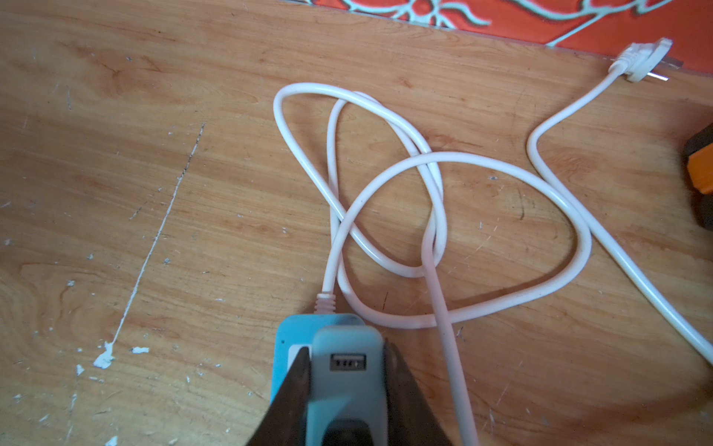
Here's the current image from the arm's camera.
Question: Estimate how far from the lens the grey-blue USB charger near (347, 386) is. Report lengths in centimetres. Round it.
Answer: Roughly 8 cm.

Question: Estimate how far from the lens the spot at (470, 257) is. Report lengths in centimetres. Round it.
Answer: Roughly 18 cm.

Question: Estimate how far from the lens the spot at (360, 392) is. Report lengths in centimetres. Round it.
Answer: Roughly 8 cm.

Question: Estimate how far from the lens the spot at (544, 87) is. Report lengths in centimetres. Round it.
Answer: Roughly 25 cm.

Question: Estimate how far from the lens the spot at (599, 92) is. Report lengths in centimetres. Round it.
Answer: Roughly 23 cm.

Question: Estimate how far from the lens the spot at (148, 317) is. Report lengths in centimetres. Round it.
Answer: Roughly 16 cm.

